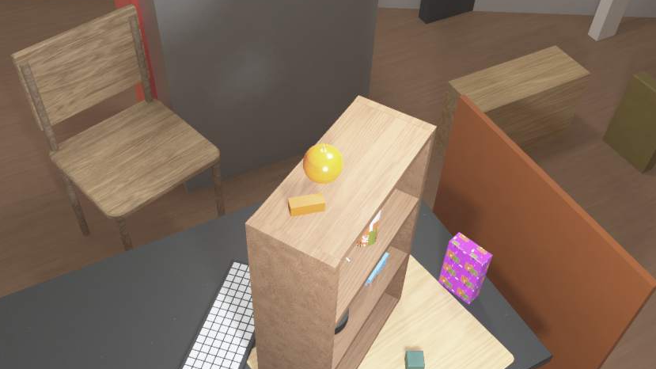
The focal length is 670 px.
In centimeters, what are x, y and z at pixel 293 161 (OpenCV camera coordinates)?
(-15.2, -10.2, 292.5)

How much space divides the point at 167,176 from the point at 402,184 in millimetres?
1133

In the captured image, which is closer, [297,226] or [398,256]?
[297,226]

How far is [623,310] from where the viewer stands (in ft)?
5.215

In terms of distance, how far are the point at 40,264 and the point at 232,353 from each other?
1.372 m

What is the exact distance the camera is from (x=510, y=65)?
2.838m

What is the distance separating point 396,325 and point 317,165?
0.633 meters

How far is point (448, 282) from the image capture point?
1587 mm

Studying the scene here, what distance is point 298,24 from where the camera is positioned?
8.059ft

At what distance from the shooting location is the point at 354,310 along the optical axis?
52.22 inches

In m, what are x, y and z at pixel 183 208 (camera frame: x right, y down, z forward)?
(-0.586, 0.098, 2.717)

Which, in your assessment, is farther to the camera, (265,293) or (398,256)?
(398,256)

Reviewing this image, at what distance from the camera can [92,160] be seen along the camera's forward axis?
2.246 metres

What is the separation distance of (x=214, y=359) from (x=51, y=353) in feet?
1.170

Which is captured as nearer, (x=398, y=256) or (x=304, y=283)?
(x=304, y=283)

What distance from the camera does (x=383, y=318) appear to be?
152.1 cm

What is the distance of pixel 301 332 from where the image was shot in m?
1.150
